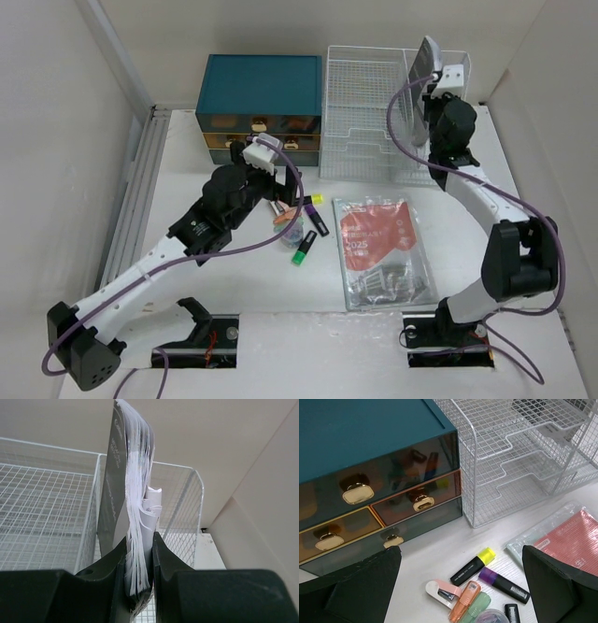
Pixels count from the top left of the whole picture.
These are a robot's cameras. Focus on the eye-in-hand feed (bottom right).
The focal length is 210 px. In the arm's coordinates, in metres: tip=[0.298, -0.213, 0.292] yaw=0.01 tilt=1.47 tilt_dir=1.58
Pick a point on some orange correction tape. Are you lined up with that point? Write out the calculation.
Orange correction tape: pixel (465, 600)
Going straight down, the gripper lands at: (468, 616)
Gap right in the picture ≈ -0.005 m
Gap up in the picture ≈ 0.027 m
Picture right, in the arm's axes = (cos(yaw), sin(yaw)) = (cos(0.01), sin(0.01)) = (1.000, 0.010)
Picture up, in the arm's axes = (-sin(yaw), cos(yaw)) = (-0.010, 1.000)
Move = gap right × picture right + gap up × picture up = -0.005 × (1.000, 0.010) + 0.027 × (-0.010, 1.000) = (-0.005, 0.027) m
Goal = tip + move = (0.298, -0.213) + (-0.005, 0.027) = (0.293, -0.186) m
Distance to move = √((-0.005)² + 0.027²) = 0.027 m
Lined up (within 0.02 m)? 0.027 ≥ 0.02, so no
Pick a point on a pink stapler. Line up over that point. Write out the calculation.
Pink stapler: pixel (443, 588)
Going straight down, the gripper lands at: (468, 616)
Gap right in the picture ≈ -0.047 m
Gap up in the picture ≈ 0.047 m
Picture right, in the arm's axes = (cos(yaw), sin(yaw)) = (cos(0.01), sin(0.01)) = (1.000, 0.010)
Picture up, in the arm's axes = (-sin(yaw), cos(yaw)) = (-0.010, 1.000)
Move = gap right × picture right + gap up × picture up = -0.047 × (1.000, 0.010) + 0.047 × (-0.010, 1.000) = (-0.047, 0.047) m
Goal = tip + move = (0.298, -0.213) + (-0.047, 0.047) = (0.251, -0.166) m
Distance to move = √((-0.047)² + 0.047²) = 0.066 m
Lined up to begin with (within 0.02 m)? 0.066 ≥ 0.02, so no
